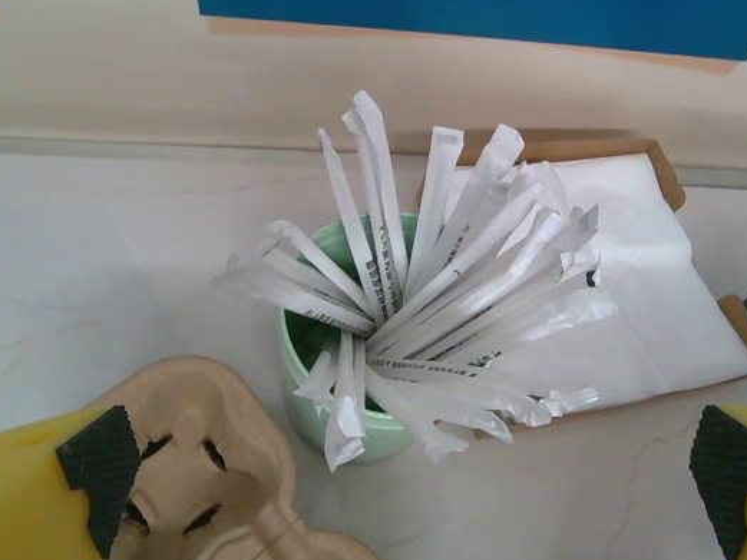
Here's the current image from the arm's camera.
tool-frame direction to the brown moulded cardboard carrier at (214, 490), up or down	Down.
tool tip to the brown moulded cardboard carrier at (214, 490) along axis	13.8cm.
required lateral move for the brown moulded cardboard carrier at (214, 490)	Left.
